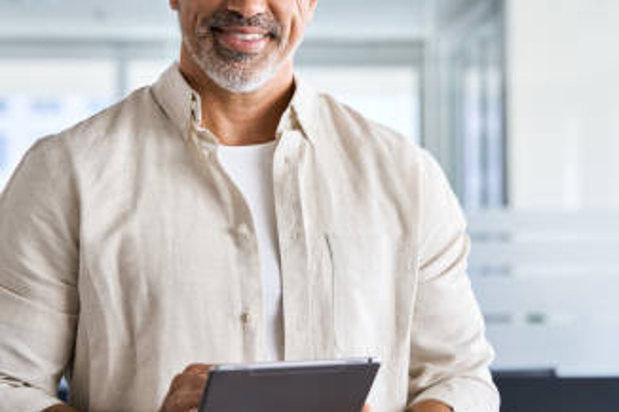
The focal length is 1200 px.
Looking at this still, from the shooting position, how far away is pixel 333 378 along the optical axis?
1137 millimetres

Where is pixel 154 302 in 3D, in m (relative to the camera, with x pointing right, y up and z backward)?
(-0.17, -0.10, -1.31)

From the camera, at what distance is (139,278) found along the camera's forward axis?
1.31 metres

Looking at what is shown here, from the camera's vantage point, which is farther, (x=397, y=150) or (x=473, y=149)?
(x=473, y=149)

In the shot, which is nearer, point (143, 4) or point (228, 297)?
point (228, 297)

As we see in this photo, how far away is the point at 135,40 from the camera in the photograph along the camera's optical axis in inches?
178

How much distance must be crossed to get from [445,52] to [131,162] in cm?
348

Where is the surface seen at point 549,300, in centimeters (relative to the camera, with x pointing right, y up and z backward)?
(86, -34, -431)

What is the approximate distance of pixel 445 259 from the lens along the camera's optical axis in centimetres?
145

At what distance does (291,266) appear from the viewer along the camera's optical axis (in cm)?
135

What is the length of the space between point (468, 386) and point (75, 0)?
3.54 metres

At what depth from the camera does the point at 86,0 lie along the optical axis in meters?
4.60

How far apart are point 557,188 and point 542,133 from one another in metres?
0.24

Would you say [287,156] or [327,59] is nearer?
[287,156]

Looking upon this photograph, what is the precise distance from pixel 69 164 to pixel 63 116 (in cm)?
329

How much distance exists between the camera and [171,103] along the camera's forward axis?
4.58ft

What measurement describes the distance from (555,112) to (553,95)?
0.24 feet

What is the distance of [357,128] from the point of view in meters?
1.47

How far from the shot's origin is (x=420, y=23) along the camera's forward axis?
185 inches

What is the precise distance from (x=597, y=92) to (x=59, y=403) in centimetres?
398

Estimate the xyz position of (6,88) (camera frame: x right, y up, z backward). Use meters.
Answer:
(-1.12, 0.44, -4.50)
